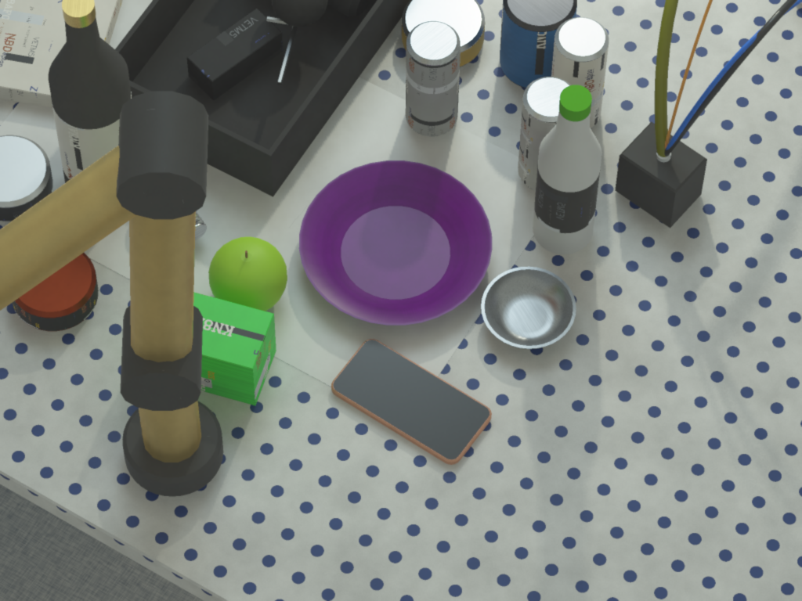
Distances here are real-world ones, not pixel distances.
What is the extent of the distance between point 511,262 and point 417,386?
0.563ft

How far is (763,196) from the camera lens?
3.084 m

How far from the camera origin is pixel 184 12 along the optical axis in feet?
10.452

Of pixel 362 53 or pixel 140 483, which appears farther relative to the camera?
pixel 362 53

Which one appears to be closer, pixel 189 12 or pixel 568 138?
pixel 568 138

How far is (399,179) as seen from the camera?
3.071m

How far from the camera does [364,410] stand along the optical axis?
2950 mm

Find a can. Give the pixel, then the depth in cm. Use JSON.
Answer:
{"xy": [583, 58], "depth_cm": 300.6}

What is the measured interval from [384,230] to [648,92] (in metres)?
0.316

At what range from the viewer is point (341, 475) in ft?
9.590

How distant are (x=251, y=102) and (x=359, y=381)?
343 mm

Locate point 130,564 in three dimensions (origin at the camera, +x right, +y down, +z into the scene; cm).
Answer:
(-34.0, 33.2, 388.0)

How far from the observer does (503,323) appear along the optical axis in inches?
118.17

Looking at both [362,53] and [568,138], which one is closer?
[568,138]

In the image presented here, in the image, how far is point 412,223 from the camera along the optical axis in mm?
3059

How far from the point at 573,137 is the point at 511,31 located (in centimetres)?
22.3

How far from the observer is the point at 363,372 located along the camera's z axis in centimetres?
296.9

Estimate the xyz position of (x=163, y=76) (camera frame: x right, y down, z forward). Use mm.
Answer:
(-242, -229, 3148)
